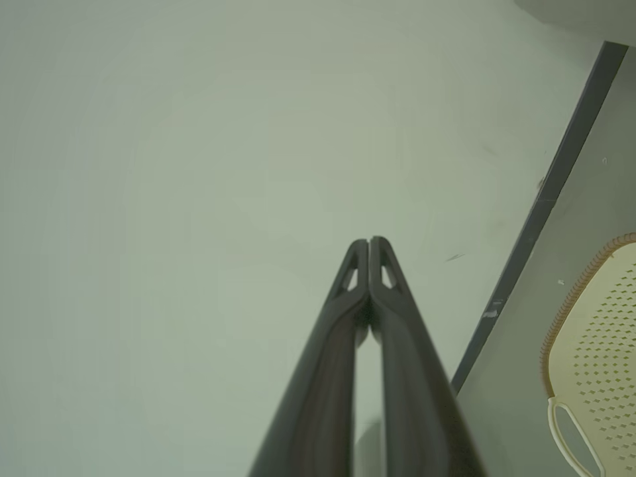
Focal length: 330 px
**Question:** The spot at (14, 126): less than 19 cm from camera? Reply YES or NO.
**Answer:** NO

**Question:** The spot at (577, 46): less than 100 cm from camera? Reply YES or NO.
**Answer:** YES

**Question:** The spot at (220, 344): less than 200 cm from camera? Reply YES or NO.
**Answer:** YES

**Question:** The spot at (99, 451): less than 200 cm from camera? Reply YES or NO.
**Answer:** YES

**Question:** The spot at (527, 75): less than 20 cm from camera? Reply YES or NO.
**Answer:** NO

